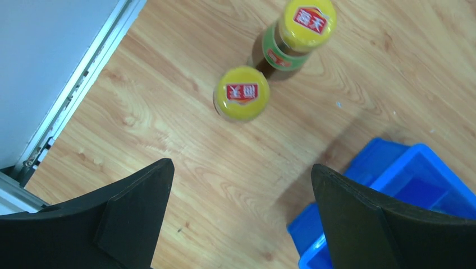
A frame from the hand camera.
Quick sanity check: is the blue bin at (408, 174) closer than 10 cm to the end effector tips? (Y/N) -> N
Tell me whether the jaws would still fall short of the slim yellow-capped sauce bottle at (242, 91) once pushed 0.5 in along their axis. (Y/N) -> Y
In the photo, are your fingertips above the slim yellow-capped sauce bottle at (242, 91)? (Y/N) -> N
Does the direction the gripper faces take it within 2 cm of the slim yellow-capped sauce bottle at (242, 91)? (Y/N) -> N
